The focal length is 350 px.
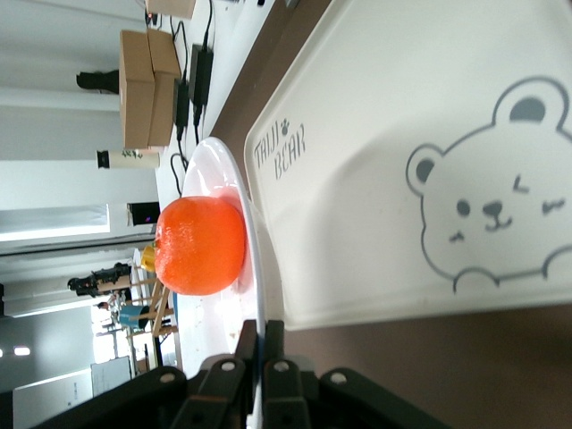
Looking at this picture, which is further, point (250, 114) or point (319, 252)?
point (250, 114)

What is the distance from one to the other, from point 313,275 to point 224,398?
0.276m

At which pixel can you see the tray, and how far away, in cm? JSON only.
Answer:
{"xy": [383, 179], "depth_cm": 26.7}

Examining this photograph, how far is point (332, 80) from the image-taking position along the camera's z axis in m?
0.316

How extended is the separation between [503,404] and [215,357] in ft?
0.578

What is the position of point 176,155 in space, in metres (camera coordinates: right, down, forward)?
(-0.304, -0.166, 0.938)

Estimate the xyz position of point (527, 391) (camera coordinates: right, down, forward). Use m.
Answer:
(0.131, 0.096, 0.188)

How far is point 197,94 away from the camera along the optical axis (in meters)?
0.683

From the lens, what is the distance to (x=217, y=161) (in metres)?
0.232

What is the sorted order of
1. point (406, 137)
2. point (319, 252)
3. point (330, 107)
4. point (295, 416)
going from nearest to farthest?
point (295, 416) → point (406, 137) → point (330, 107) → point (319, 252)

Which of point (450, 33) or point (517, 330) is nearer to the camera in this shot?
point (517, 330)

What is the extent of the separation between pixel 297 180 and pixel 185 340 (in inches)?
7.77

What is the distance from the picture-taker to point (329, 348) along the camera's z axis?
1.169 feet

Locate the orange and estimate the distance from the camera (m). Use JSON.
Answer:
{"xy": [200, 244], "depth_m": 0.220}

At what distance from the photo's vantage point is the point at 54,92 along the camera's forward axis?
2.273m

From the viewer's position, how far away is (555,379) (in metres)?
0.176

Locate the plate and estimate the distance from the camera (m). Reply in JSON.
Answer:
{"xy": [214, 170], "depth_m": 0.242}

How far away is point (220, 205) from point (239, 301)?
0.070 metres

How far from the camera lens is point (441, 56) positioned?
8.55 inches

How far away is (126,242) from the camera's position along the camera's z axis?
1251 millimetres
